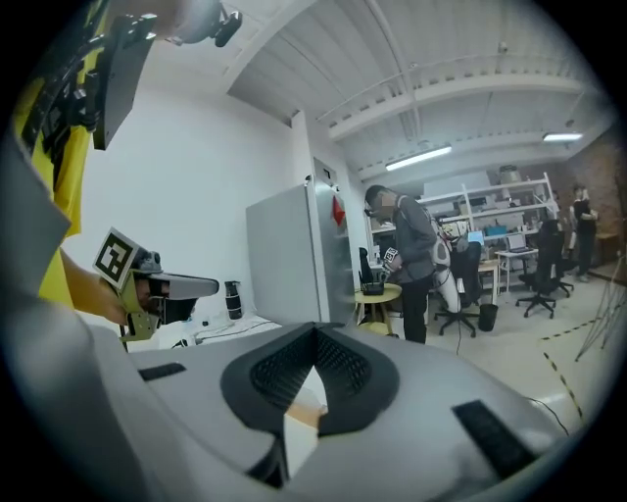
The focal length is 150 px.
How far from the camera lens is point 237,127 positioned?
0.99m

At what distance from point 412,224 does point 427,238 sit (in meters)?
0.14

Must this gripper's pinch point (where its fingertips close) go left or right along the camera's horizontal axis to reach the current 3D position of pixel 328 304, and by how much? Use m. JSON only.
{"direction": "right", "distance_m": 0.071}

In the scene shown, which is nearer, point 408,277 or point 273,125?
point 408,277

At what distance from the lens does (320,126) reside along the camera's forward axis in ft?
5.43

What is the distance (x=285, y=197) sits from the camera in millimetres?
759

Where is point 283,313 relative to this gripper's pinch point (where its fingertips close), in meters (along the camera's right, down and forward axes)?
(-0.169, 0.308, 0.687)

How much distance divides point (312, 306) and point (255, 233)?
0.56 metres

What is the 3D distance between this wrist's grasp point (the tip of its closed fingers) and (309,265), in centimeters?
59.0

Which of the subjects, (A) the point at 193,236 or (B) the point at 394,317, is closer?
(A) the point at 193,236

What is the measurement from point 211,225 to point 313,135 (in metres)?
1.50

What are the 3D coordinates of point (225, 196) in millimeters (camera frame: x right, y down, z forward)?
(-631, -378, 930)

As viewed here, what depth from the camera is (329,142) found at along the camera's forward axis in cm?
178.1

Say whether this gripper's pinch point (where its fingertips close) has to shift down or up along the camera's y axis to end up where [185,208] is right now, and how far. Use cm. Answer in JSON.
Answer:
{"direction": "up", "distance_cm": 30.7}

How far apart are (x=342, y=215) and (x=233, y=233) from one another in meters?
0.75

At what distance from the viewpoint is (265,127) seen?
4.021 feet

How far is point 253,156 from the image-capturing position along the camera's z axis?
1118 millimetres

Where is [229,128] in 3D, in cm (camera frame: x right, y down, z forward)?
(-71.4, -101.7, 94.0)

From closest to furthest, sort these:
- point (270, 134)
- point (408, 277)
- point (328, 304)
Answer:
point (328, 304) → point (408, 277) → point (270, 134)

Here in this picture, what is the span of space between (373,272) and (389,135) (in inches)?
92.02

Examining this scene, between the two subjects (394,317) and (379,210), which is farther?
(394,317)

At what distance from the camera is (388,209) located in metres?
1.07

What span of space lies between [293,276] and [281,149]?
1.38 m

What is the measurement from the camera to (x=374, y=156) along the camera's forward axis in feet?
8.32

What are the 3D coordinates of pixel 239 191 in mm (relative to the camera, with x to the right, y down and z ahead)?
(-570, -441, 1016)

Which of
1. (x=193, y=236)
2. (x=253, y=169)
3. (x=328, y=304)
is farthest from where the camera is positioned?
(x=253, y=169)

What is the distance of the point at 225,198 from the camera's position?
3.054ft
